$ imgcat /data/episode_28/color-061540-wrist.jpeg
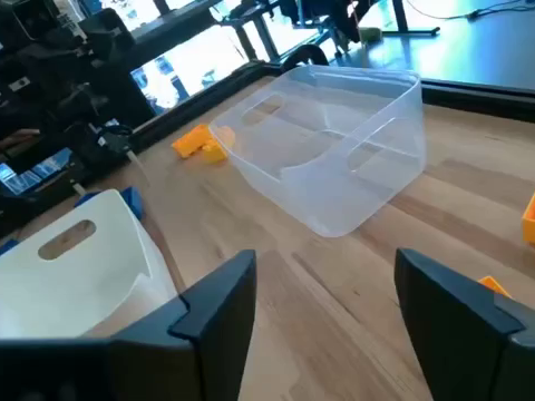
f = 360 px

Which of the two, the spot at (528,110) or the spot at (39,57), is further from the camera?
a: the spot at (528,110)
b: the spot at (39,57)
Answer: b
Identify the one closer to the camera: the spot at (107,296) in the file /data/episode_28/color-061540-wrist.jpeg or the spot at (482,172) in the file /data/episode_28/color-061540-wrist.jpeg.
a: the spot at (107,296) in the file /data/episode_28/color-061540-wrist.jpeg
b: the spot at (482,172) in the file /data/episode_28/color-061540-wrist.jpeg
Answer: b
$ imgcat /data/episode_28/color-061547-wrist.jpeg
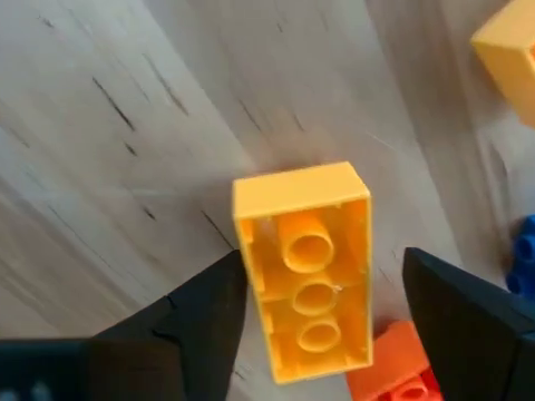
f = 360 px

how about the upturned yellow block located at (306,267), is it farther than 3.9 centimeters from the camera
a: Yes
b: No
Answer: a
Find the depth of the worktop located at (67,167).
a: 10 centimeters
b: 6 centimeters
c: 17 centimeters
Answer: a
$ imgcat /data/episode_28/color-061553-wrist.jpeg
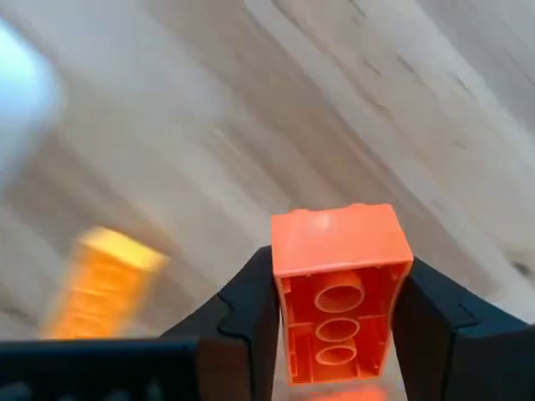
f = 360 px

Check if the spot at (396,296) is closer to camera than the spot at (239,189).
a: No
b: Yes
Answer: b
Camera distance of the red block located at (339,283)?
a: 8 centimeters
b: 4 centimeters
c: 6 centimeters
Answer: a
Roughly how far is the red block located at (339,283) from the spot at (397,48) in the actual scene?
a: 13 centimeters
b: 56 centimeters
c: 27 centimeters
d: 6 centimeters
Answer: a
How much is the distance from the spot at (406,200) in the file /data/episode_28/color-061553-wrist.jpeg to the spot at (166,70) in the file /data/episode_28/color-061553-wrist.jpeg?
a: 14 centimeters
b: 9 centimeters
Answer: a
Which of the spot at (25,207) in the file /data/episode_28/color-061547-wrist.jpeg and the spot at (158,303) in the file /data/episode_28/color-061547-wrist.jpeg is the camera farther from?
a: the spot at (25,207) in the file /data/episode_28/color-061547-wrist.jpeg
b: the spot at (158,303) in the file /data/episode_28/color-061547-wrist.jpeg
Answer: a
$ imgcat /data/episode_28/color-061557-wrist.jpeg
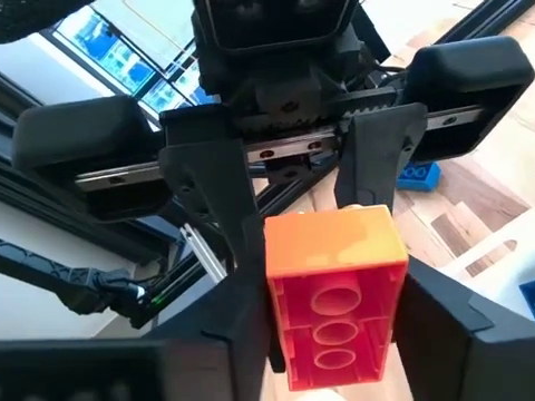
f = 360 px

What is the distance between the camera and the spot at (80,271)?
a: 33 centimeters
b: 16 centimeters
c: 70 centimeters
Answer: c
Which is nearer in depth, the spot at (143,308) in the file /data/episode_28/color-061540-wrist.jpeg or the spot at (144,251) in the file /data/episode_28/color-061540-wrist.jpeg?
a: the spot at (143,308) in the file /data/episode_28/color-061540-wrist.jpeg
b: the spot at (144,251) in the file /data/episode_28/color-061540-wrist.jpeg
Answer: a
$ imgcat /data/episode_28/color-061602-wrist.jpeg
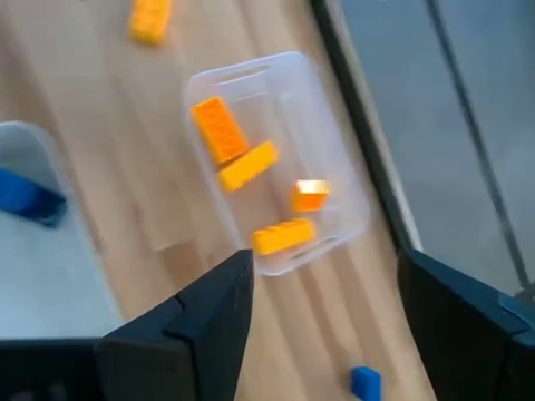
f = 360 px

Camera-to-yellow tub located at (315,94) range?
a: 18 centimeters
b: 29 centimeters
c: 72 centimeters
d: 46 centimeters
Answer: d
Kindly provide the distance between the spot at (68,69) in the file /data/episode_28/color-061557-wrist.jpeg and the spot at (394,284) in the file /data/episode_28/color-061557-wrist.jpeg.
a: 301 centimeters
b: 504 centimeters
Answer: a
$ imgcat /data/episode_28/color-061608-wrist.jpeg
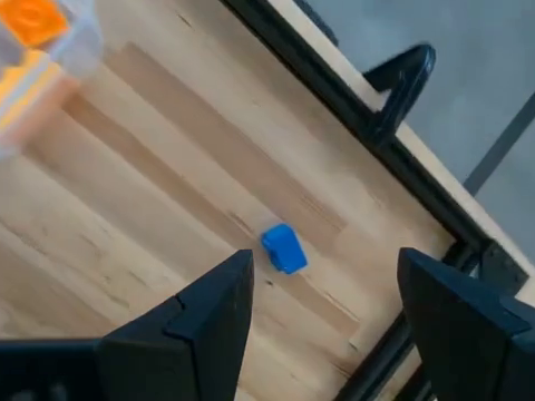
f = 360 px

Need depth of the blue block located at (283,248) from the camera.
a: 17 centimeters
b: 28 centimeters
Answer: b
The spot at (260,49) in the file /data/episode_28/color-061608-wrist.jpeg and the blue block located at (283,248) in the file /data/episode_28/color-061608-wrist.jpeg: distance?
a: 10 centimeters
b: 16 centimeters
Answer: b
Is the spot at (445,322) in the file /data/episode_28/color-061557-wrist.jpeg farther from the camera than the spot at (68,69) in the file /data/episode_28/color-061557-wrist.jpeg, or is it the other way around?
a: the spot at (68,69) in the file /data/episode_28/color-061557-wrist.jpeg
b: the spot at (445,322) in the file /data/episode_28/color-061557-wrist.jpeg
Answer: a
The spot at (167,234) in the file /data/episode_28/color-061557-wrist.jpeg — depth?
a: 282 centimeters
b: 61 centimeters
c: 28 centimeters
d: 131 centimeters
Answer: a
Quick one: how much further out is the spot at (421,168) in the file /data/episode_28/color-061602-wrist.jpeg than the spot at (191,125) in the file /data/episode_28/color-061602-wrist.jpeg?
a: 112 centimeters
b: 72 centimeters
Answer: a
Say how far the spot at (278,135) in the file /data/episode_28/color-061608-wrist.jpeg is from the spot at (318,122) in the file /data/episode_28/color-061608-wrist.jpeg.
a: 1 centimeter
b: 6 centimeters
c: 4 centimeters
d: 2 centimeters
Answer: c
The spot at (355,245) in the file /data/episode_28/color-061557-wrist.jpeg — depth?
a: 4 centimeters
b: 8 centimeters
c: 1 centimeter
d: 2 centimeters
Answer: b
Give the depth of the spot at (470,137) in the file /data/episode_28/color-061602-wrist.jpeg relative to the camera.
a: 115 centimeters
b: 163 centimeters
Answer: b
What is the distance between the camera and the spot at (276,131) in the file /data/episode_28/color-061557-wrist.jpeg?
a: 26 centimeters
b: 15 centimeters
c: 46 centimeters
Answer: b
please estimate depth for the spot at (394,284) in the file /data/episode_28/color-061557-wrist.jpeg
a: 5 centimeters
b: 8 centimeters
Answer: b
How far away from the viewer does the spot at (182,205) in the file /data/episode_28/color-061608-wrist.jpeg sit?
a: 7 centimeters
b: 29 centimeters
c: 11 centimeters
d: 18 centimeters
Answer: b
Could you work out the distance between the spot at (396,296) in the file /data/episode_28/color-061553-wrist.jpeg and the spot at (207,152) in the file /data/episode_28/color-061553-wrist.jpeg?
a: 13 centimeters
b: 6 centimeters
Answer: a
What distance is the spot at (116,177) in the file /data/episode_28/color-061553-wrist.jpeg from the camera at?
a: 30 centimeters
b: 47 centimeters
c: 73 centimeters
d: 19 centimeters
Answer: d
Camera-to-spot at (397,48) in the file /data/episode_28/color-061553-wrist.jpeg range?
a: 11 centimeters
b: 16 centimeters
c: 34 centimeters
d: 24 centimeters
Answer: b
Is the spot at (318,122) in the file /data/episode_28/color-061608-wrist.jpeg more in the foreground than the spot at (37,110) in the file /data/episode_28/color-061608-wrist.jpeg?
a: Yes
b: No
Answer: b
